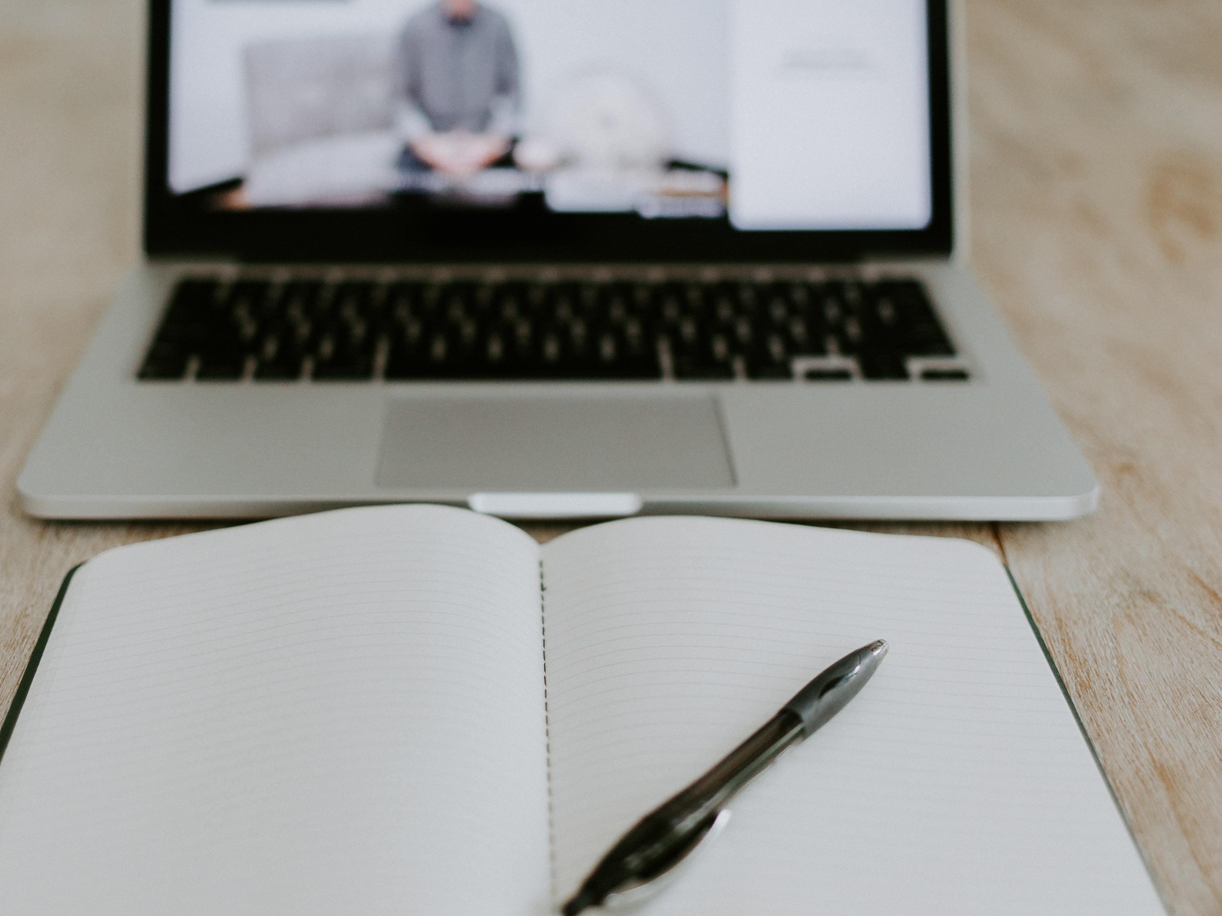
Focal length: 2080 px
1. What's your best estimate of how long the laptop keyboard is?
0.278m
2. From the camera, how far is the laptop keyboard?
0.742m
